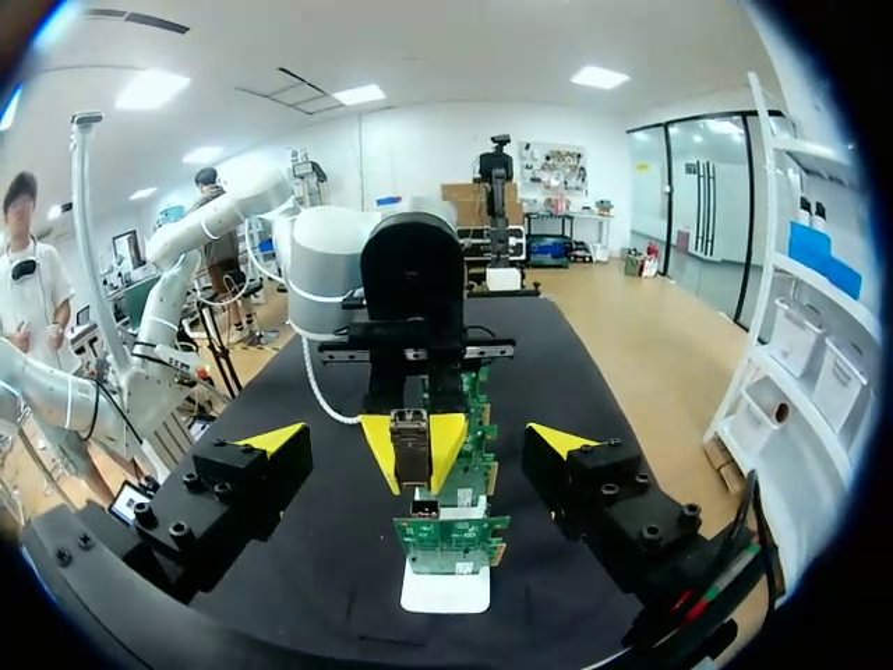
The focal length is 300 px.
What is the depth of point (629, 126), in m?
2.969
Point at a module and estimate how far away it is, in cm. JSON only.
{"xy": [410, 436], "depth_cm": 10.8}
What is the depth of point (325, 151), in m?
3.662
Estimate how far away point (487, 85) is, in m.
2.826
